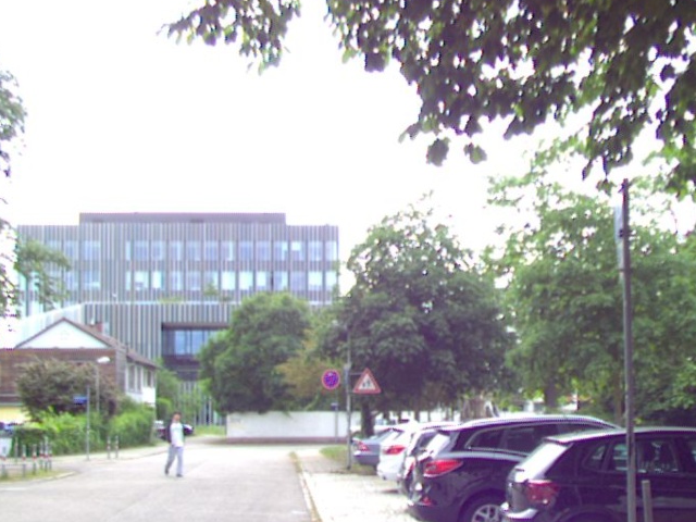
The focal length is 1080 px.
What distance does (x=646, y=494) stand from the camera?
8597 millimetres

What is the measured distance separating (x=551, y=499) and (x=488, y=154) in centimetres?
332

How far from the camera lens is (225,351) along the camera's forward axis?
245 feet

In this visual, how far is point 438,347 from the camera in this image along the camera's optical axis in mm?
33731

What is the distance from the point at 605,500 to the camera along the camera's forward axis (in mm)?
9804

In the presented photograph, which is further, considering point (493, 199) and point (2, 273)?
point (493, 199)

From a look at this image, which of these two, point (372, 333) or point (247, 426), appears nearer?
point (372, 333)

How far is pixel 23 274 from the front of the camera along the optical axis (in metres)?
36.4

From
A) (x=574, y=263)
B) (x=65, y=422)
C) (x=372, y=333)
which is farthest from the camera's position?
(x=65, y=422)

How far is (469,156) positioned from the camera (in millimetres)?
8754

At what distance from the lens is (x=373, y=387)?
34.2 m

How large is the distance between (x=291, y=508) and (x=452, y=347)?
46.8 ft

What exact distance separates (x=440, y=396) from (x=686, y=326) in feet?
66.8

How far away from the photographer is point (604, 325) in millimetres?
25830

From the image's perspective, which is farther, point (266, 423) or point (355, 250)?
point (266, 423)

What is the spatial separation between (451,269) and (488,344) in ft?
13.7

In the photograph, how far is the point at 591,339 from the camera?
26019 mm

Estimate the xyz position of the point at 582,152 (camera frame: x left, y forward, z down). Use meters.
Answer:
(-2.45, 11.49, -1.08)

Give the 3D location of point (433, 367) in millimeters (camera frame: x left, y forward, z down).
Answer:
(-2681, 33836, 3254)

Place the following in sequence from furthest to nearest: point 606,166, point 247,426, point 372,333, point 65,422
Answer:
point 247,426
point 65,422
point 372,333
point 606,166

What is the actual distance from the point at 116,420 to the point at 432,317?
35.7m

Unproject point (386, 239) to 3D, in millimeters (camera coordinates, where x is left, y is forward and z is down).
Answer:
(-1277, 35525, -612)

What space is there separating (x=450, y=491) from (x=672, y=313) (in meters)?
14.0
